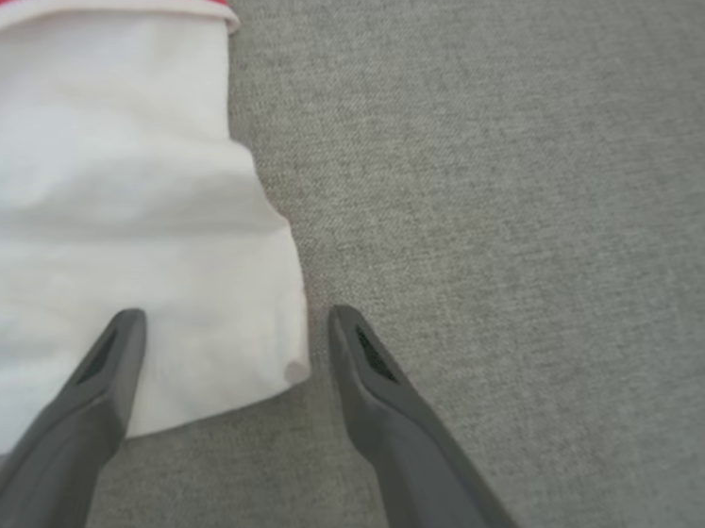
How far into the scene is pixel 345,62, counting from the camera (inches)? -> The distance from the camera to pixel 345,62 is 5.2 in.
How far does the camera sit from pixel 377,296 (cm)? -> From the lens, pixel 377,296 is about 11.0 cm away.
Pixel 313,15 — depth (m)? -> Pixel 313,15 appears at a camera distance of 0.136 m.
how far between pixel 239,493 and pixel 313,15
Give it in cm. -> The distance separating pixel 239,493 and pixel 313,15 is roughly 12.7 cm.
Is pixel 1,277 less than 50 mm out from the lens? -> No.
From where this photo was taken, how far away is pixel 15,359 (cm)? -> The depth of pixel 15,359 is 8.3 cm.
